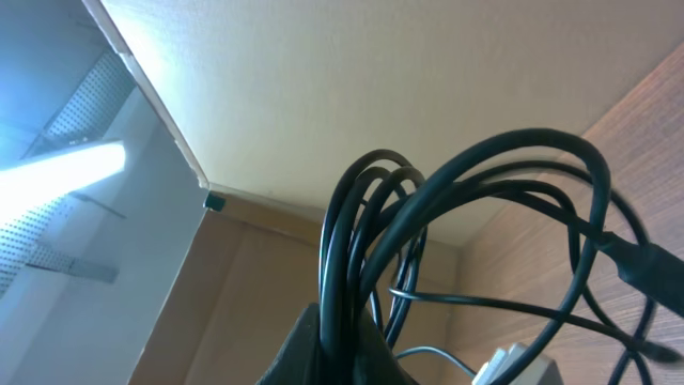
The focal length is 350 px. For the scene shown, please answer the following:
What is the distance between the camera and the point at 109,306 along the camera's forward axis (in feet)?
7.570

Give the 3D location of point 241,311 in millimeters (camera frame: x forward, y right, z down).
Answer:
(945, -266, 328)

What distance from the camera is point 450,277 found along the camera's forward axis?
0.925m

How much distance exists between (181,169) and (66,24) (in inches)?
42.37

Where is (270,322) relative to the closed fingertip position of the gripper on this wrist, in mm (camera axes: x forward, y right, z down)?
(837, -182, 318)

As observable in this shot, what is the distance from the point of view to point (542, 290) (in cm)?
48.2

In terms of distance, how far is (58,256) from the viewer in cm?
227.4

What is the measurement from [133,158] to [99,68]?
67.0cm

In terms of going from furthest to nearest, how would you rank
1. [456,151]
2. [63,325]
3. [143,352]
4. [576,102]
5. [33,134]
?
1. [63,325]
2. [33,134]
3. [143,352]
4. [456,151]
5. [576,102]

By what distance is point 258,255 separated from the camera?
1.004 m

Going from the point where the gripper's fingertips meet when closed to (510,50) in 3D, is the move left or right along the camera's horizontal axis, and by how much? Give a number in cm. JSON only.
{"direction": "right", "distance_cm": 20.4}

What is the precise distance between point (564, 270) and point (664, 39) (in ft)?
0.897

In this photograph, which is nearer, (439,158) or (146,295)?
(439,158)

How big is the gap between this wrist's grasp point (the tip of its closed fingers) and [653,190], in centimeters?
38.6

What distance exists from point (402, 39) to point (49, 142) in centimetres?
230.3

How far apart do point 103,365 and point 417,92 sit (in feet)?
8.726

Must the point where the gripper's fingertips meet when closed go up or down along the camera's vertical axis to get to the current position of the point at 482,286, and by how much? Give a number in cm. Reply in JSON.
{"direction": "down", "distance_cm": 16.2}

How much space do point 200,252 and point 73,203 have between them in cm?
203.2

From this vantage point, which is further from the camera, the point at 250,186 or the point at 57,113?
the point at 57,113

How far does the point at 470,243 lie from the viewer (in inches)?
34.96

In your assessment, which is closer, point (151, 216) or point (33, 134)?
point (33, 134)

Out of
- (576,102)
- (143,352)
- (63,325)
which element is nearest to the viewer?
(576,102)

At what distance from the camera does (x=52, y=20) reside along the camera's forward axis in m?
1.914

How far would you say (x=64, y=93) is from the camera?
6.617 feet

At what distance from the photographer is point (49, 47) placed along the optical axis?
1913 mm

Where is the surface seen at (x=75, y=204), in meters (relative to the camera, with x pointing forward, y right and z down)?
(2.419, -1.854, 0.093)

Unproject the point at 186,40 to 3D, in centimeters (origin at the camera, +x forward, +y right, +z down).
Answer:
(55.6, -24.5, -24.4)
